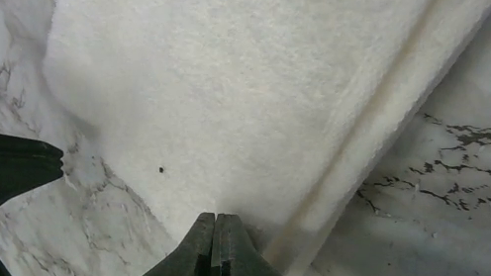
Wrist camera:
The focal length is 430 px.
would 4.8 cm of forward travel leave the gripper short of the cloth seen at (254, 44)
Write 1 for yes and 0 for no.
0
Relative to my gripper, is the cloth on the left or the right?
right
